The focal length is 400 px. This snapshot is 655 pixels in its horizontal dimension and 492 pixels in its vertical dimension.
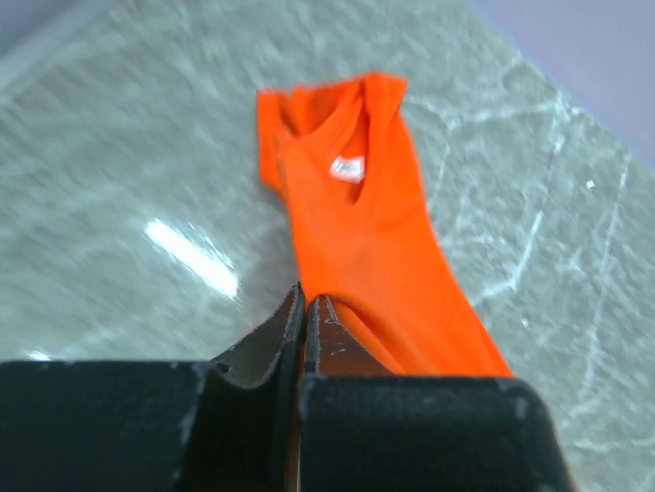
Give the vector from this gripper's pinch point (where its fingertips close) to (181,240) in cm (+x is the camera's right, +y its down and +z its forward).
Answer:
(-11.6, -2.5, 18.9)

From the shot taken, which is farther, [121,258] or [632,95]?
[632,95]

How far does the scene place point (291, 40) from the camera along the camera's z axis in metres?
0.408

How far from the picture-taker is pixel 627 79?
1.483 ft

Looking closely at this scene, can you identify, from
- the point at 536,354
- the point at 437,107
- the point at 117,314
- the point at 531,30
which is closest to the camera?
the point at 117,314

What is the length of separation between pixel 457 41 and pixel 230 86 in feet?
0.909

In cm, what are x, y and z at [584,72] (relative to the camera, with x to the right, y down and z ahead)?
(30.8, -21.0, 47.1)

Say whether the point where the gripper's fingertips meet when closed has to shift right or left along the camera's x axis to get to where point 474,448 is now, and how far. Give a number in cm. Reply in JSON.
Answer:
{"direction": "right", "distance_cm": 1.7}

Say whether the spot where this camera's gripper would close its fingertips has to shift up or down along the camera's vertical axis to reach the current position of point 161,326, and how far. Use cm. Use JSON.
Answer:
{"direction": "down", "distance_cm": 4.4}

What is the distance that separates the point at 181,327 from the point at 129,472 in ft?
1.036

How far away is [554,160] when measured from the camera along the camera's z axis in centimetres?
47.0

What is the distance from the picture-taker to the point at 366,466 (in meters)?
0.029

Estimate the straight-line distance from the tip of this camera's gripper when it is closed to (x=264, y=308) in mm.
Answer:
204

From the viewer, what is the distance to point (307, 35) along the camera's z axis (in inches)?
16.33

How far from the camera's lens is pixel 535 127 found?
1.552ft

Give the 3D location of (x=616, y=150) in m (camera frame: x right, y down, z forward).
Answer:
(0.368, -0.125, 0.502)

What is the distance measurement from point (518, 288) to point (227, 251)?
0.299 meters

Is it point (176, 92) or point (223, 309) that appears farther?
point (176, 92)

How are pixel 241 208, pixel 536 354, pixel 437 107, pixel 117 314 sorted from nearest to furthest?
1. pixel 117 314
2. pixel 241 208
3. pixel 536 354
4. pixel 437 107

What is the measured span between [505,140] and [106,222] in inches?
16.47

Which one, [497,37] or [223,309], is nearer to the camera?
[223,309]

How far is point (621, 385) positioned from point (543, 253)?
0.165 m

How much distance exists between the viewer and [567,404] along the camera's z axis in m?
0.406

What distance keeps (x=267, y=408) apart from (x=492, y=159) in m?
0.456

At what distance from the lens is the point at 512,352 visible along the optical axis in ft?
1.313

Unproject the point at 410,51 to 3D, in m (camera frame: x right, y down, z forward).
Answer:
(0.095, -0.221, 0.447)

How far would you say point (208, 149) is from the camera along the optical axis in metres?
0.361
